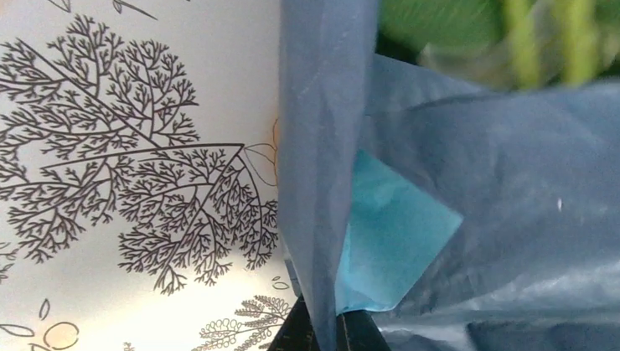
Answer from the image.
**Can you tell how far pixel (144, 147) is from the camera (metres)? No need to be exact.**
approx. 0.10 m

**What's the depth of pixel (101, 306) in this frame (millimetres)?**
approx. 97 mm

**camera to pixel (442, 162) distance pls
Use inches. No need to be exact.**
approx. 5 in

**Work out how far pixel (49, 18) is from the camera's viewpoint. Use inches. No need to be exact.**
approx. 3 in

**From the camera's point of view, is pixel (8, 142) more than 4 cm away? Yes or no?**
yes

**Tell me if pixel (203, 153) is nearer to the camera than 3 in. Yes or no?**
no

